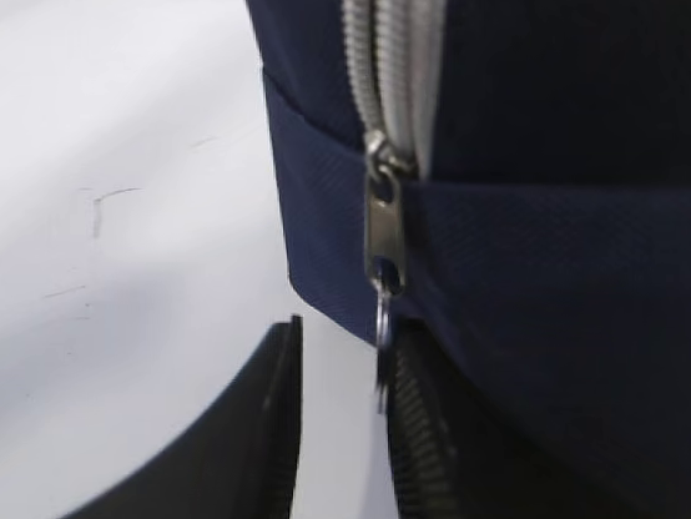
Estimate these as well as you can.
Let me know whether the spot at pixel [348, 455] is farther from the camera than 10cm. Yes.
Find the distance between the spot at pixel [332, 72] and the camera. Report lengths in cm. 10.2cm.
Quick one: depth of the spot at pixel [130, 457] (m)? 0.185m.
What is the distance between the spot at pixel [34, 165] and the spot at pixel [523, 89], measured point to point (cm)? 31.4cm.
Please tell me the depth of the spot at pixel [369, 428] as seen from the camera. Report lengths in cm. 17.6cm.
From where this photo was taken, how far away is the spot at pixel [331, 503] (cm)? 16.3cm.
